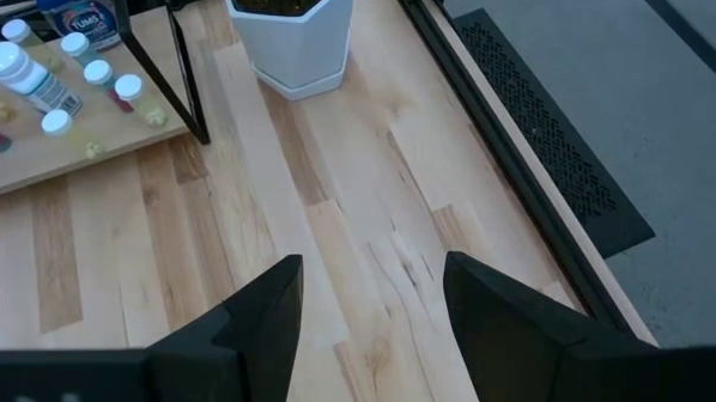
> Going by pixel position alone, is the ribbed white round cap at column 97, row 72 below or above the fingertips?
The ribbed white round cap at column 97, row 72 appears above the fingertips in the frame.
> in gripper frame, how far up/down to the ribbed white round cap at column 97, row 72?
Go 4.5 centimetres up.
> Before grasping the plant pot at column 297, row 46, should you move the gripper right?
No
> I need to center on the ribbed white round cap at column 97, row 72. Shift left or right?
Looks like left.
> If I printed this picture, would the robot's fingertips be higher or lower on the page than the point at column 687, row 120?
The robot's fingertips are lower in the picture.
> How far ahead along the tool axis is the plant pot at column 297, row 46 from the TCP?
I'd say 33.6 centimetres.
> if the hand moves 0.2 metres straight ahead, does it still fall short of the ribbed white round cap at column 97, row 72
Yes
